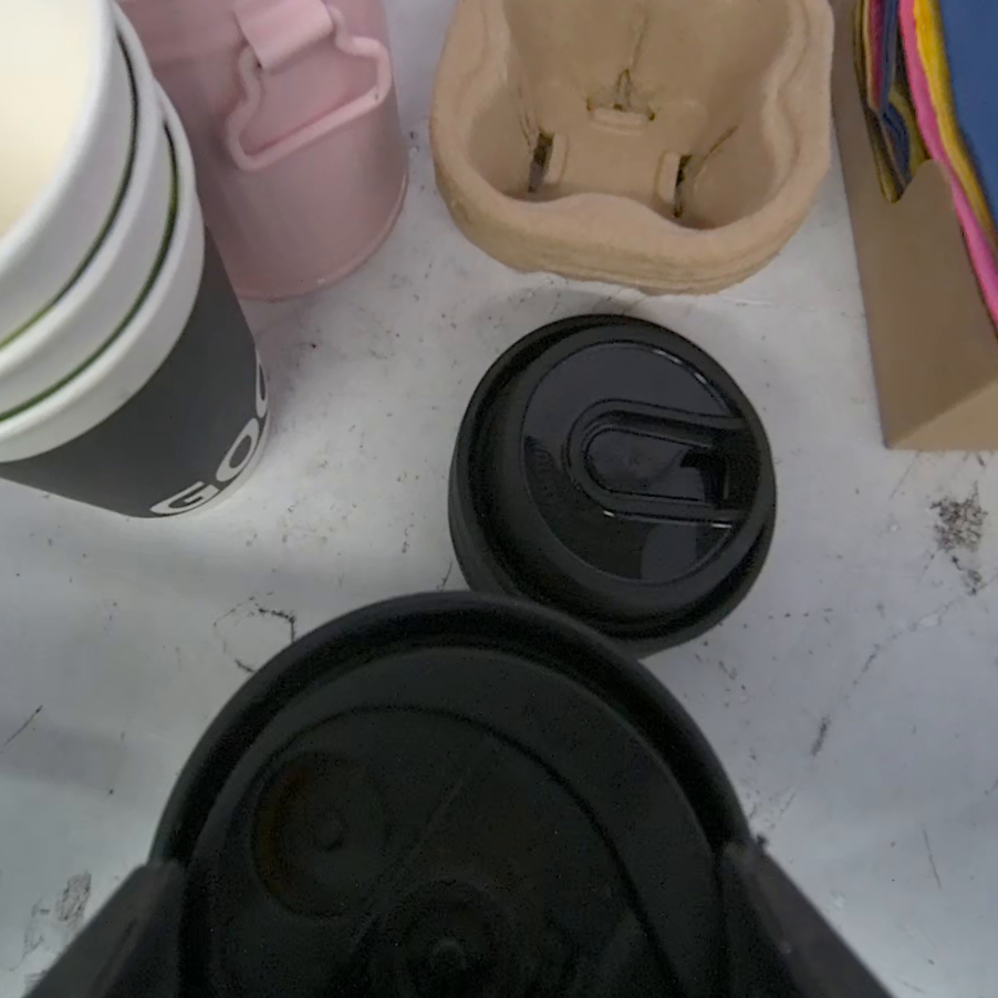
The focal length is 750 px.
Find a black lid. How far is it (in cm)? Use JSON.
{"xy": [614, 454], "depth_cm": 19.3}
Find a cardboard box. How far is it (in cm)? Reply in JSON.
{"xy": [960, 398], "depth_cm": 19.8}
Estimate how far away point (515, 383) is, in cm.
19.9
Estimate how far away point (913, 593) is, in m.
0.223
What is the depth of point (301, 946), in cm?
9.2
